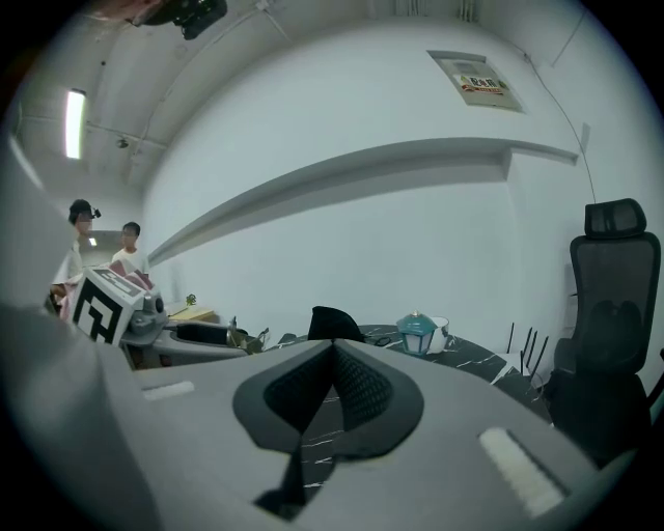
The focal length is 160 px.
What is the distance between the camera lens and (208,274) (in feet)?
3.694

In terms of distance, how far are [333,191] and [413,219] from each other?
413 mm

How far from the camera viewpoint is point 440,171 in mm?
597

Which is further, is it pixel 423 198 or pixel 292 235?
pixel 292 235

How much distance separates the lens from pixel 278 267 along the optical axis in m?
0.891

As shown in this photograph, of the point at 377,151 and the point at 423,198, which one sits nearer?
the point at 377,151

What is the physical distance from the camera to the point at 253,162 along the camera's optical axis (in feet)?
2.352

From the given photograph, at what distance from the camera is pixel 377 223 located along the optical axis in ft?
2.331

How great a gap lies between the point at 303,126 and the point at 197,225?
1.127 metres

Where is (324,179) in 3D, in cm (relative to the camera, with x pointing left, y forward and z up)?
(5.6, 76.3, 43.3)

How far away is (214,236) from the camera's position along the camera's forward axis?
3.486ft

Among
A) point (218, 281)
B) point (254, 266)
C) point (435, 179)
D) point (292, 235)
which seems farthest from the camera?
point (218, 281)

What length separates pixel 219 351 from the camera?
117 mm

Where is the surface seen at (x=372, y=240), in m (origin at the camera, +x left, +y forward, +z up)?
(-0.179, 0.722, 0.107)

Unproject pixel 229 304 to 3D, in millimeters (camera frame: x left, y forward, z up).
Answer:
(812, 1060, -323)

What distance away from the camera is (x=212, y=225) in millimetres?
1063

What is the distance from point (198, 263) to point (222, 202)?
76.3cm

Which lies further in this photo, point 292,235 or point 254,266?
point 254,266

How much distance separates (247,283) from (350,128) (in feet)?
3.508

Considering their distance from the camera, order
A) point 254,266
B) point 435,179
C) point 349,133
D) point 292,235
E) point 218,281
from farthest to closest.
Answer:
point 218,281 → point 254,266 → point 292,235 → point 435,179 → point 349,133

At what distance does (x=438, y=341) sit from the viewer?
1.186ft

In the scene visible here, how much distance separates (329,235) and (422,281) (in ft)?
1.646

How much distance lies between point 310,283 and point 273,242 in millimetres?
335
